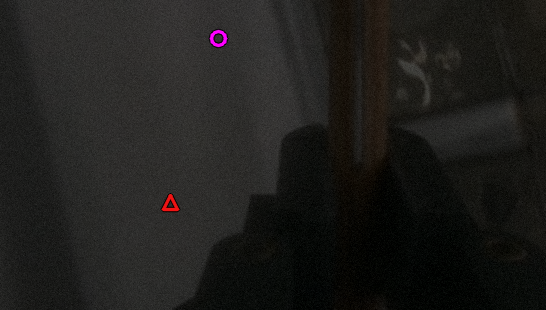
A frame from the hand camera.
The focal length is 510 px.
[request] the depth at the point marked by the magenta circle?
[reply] 0.178 m
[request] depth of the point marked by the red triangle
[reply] 0.154 m
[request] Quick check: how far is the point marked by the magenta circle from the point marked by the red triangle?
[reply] 0.060 m
